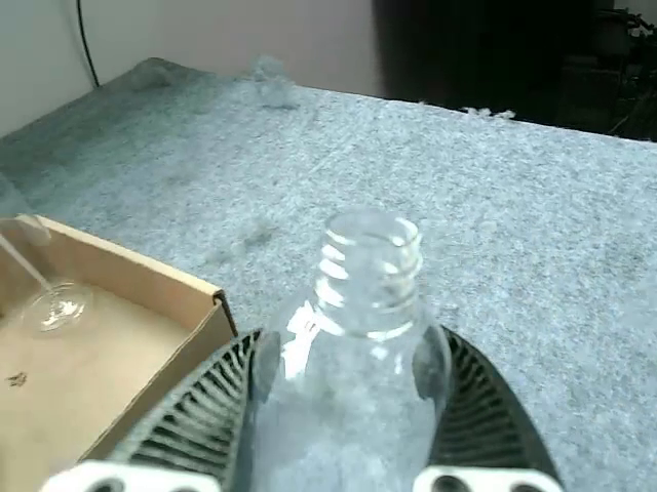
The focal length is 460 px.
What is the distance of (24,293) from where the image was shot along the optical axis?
0.282 metres

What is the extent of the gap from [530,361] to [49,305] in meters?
0.267

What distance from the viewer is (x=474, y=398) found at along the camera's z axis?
99 millimetres

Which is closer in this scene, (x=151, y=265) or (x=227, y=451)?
(x=227, y=451)

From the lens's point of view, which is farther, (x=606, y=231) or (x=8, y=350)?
(x=606, y=231)

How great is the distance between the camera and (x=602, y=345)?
0.733 feet

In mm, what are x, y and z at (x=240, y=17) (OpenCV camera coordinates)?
(-145, -335, 681)

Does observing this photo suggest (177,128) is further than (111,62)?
No

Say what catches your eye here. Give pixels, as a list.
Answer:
- probably slick bottle (369, 269)

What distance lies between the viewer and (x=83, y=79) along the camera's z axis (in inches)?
19.88

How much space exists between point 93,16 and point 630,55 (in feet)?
6.017

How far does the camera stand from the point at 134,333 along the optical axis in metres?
0.254

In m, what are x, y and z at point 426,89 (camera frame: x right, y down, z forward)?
(0.222, -0.403, 1.189)

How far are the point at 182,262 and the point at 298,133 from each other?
0.541 ft

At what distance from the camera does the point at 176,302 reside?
0.240 meters

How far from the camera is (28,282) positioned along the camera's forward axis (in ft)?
0.916

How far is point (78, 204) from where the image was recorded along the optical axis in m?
0.355

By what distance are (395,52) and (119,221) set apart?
99.0 centimetres
